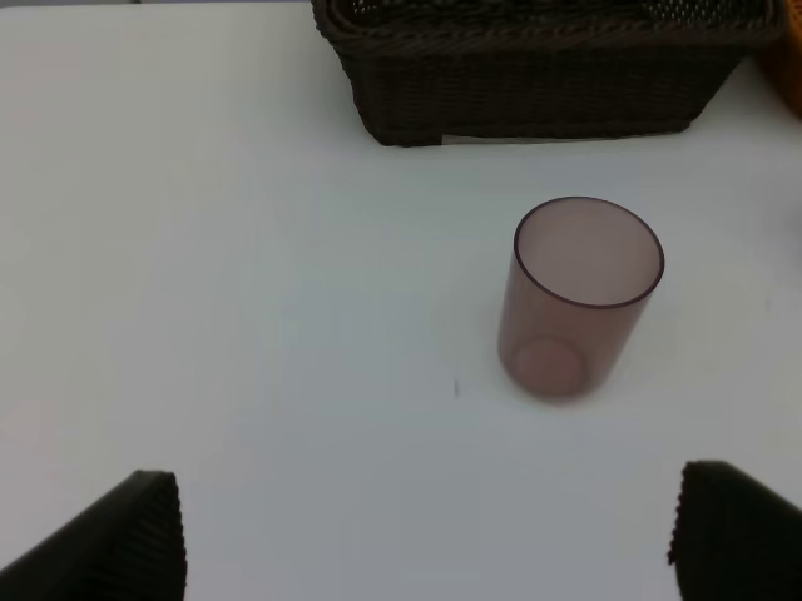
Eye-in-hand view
Suppose a check flags an error unless the mauve cup sits left of the gripper from the camera's view. Would the check pass?
(a) no (b) yes

a

Which way should the wrist camera pan, right or left, to push the mauve cup out of the image soonest?
(a) right (b) left

b

